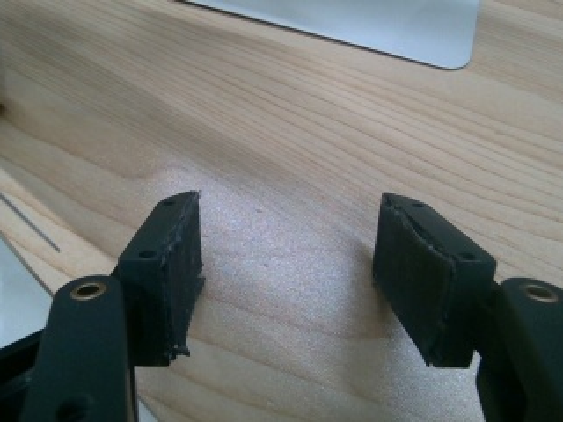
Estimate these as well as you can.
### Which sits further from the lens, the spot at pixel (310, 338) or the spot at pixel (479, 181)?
the spot at pixel (479, 181)

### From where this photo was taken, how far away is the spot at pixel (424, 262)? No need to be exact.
3 inches

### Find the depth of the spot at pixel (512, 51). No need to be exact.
6 inches

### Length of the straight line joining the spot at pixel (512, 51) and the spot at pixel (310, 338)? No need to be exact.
6 inches

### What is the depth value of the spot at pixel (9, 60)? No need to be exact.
6 inches

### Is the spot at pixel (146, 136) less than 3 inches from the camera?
nope

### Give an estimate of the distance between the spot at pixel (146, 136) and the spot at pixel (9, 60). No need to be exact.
3 inches

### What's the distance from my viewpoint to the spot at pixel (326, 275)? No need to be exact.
4 inches

